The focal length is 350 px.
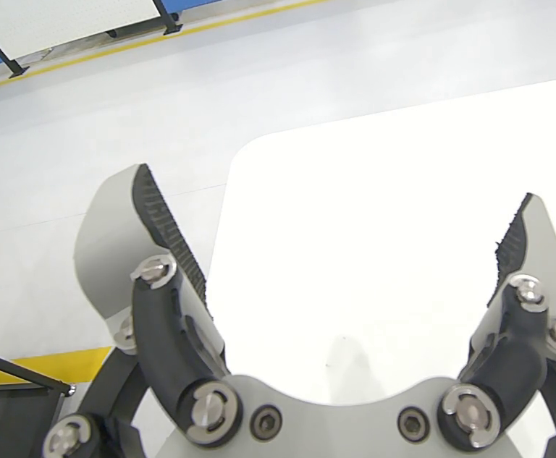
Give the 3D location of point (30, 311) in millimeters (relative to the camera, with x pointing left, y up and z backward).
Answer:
(870, -286, -1378)

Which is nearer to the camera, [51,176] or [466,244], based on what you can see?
[466,244]

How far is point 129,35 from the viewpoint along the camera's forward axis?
273.5 centimetres

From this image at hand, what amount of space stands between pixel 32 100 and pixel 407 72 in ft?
8.19

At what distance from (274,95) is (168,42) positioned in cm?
131.7

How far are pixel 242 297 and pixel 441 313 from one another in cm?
17.0

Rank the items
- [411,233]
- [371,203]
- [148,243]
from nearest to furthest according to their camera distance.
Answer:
[148,243]
[411,233]
[371,203]

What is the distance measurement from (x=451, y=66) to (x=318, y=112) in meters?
0.69

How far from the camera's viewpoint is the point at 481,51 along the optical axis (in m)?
1.47

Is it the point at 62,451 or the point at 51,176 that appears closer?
the point at 62,451

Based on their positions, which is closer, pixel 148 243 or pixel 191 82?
pixel 148 243

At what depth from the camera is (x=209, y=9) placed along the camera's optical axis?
2.62 meters

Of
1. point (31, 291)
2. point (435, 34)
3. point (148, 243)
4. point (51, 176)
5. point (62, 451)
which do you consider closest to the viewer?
point (62, 451)

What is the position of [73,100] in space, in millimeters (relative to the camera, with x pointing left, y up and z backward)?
(1296, 812, -2295)

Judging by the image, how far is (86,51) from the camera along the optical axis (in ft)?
9.26

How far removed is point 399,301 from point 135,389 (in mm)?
223

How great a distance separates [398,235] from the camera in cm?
30.9

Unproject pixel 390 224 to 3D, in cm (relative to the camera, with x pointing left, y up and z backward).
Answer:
(-10.5, 0.3, -31.8)

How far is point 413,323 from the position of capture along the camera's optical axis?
0.863 feet

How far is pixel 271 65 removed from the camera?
6.265ft

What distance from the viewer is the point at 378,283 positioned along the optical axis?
0.952ft

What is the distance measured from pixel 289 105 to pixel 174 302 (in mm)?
1653

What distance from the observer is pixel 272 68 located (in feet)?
6.19
